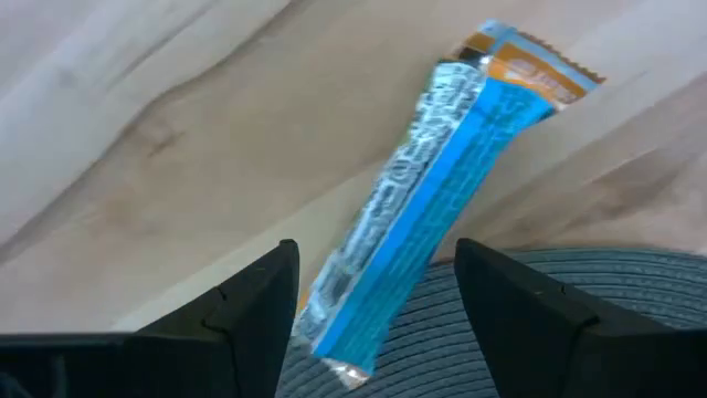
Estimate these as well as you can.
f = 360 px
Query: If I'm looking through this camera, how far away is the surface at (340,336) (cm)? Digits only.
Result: 12.7
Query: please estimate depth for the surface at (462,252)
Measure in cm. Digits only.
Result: 10.2
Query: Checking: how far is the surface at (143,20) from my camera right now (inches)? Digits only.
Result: 4.5
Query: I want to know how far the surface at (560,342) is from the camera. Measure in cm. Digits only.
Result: 6.3
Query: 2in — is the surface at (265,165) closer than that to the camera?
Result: No.
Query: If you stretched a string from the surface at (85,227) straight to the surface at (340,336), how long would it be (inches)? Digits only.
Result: 4.4
